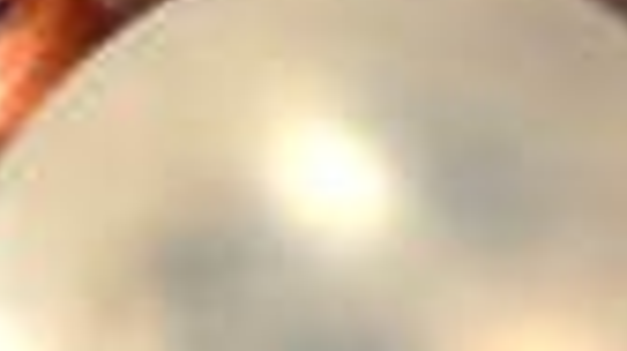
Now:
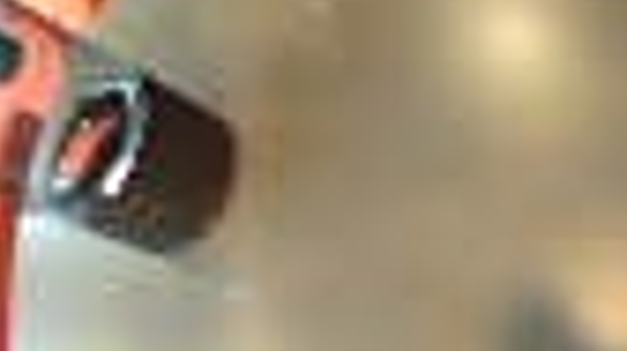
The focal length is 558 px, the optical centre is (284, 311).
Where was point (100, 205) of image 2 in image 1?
out of view
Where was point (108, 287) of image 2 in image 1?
out of view
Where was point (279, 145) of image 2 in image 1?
out of view
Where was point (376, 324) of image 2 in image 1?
out of view
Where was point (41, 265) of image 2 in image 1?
out of view
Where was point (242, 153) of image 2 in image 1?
out of view
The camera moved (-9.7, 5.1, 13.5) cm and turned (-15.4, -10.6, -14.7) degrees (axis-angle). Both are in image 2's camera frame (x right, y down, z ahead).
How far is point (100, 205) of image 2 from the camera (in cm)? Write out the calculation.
Same point in image 1: out of view, so can't triangulate
Depth by eye: about 33.4 cm
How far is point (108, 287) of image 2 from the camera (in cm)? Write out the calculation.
Same point in image 1: out of view, so can't triangulate
Depth by eye: about 45.5 cm
